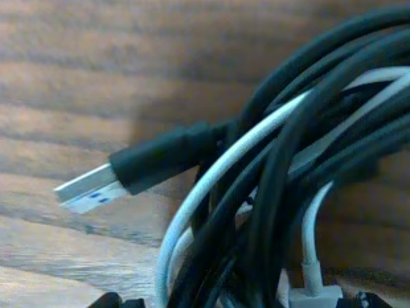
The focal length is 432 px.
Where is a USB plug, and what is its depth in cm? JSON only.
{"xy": [98, 187], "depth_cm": 11.4}
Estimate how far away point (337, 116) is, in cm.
10.2
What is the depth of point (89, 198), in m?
0.117
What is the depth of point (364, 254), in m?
0.115
